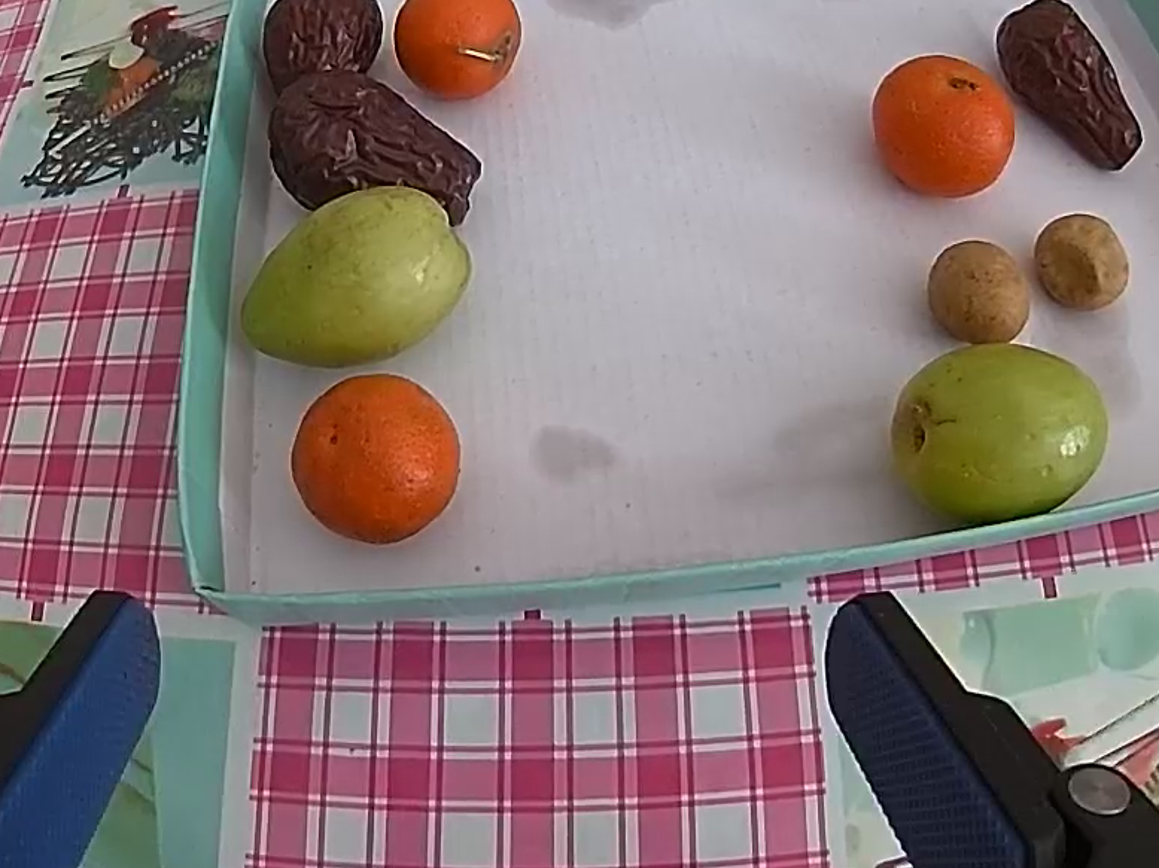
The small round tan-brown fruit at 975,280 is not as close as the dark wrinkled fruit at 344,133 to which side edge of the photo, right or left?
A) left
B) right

A)

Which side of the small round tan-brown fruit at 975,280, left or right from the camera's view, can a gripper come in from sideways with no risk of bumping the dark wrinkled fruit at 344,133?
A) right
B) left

A)

